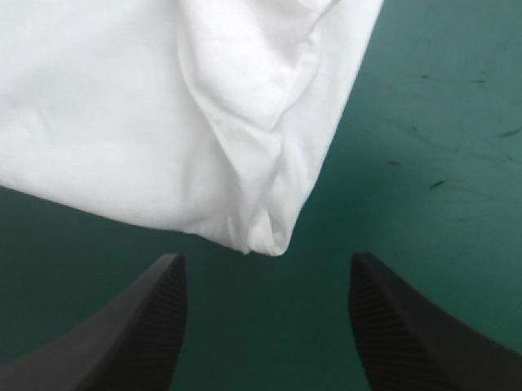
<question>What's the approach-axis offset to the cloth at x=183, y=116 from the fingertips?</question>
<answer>5.9 centimeters ahead.</answer>
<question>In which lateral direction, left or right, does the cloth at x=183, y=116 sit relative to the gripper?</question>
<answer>Left for the cloth at x=183, y=116.</answer>
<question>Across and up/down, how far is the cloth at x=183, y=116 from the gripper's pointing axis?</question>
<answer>Shift 3.3 centimeters left and 3.8 centimeters up.</answer>
